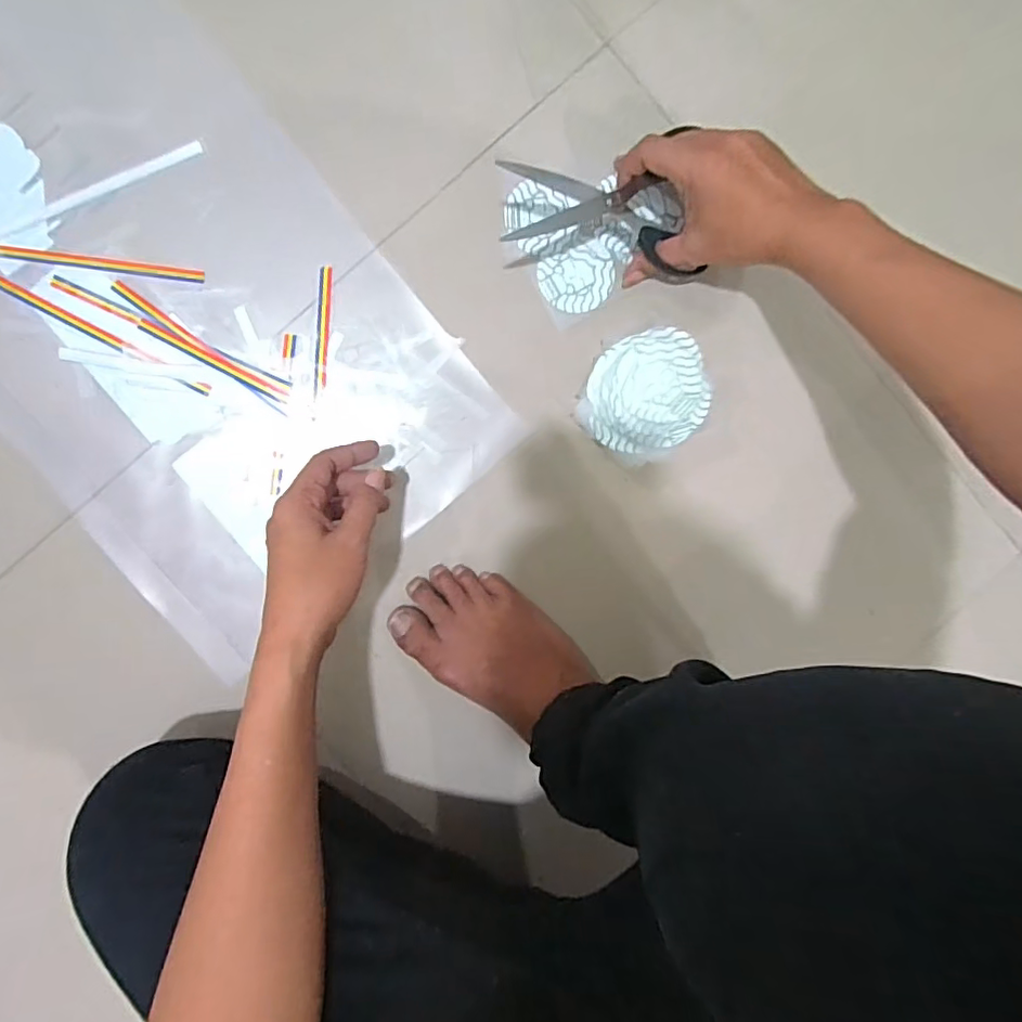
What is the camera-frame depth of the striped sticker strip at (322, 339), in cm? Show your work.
Edge pixels: (326, 266), (320, 395)
Real size parallel to the image plane ~ 11.3 cm
Apparent size = sqrt((326 - 320)**2 + (395 - 266)**2) = 129 px
Focal length ~ 610 px
Depth = focal length * real size / apparent size = 610 * 11.3 / 129 = 53.4 cm
